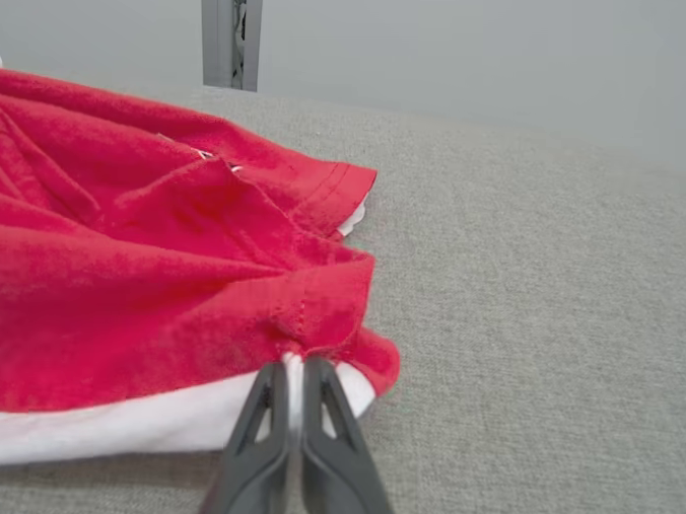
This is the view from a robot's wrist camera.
**Question:** Which is nearer to us in this shot, the spot at pixel (208, 40) or the spot at pixel (81, 297)? Use a full sentence.
**Answer:** Measured from the camera, the closer of the spot at pixel (208, 40) and the spot at pixel (81, 297) is the spot at pixel (81, 297).

**Question:** How far from the spot at pixel (235, 313) is the spot at pixel (208, 40)? Use a full sentence.
**Answer:** Going straight from the spot at pixel (208, 40) to the spot at pixel (235, 313) covers 588 mm.

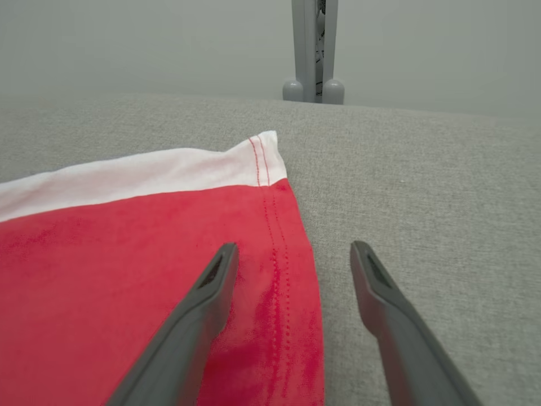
**Question:** Which is nearer to us in this shot, the spot at pixel (43, 18) or the spot at pixel (3, 119)? Use a full sentence.
**Answer:** Measured from the camera, the closer of the spot at pixel (43, 18) and the spot at pixel (3, 119) is the spot at pixel (3, 119).

**Question:** How far from the spot at pixel (52, 26) is the spot at pixel (487, 317)? Use a full sentence.
**Answer:** Going straight from the spot at pixel (487, 317) to the spot at pixel (52, 26) covers 689 mm.

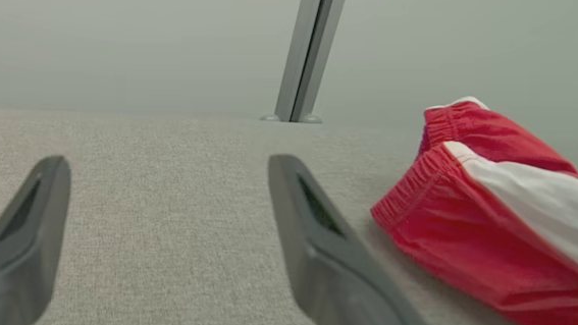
**Question:** Which is nearer to us in this shot, the spot at pixel (128, 37) or the spot at pixel (427, 215)? Use a full sentence.
**Answer:** Measured from the camera, the closer of the spot at pixel (128, 37) and the spot at pixel (427, 215) is the spot at pixel (427, 215).

**Question:** How far from the spot at pixel (128, 37) is the spot at pixel (155, 264)? Use a full sentence.
**Answer:** Going straight from the spot at pixel (155, 264) to the spot at pixel (128, 37) covers 495 mm.

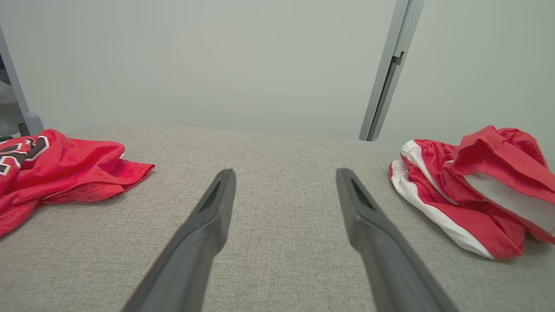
**Question:** Which is nearer to us in this shot, the spot at pixel (345, 49) or the spot at pixel (317, 240)? Use a full sentence.
**Answer:** Measured from the camera, the closer of the spot at pixel (345, 49) and the spot at pixel (317, 240) is the spot at pixel (317, 240).

**Question:** How far from the spot at pixel (209, 54) is the spot at pixel (91, 101)? Use a full sentence.
**Answer:** Going straight from the spot at pixel (91, 101) to the spot at pixel (209, 54) covers 370 mm.

